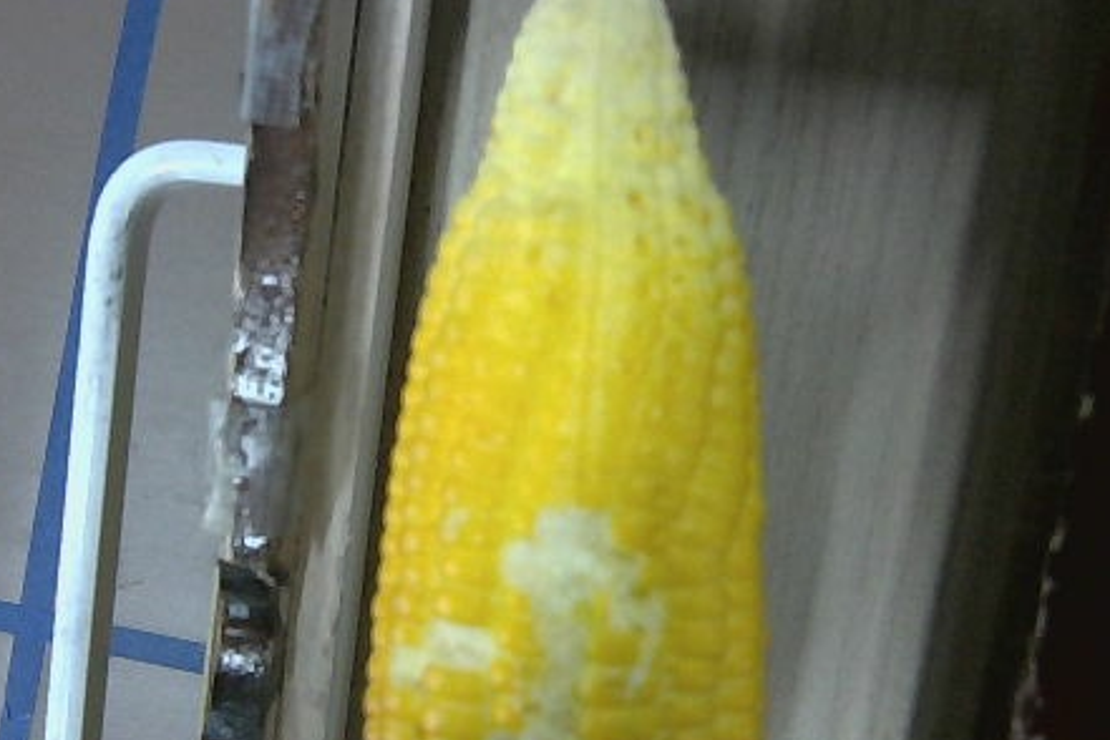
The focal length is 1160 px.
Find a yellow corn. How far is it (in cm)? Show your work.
Position in the image: (565, 685)
Edges: (392, 483), (759, 493)
Size in the image = √((759 − 392)² + (493 − 483)²) = 367 px
True size ≈ 4.5 cm
Depth = focal length × true size / size in the image = 1160 × 4.5 / 367 = 14.2 cm
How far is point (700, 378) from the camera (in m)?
0.138
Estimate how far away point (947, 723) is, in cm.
23.4
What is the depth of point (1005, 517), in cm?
23.4
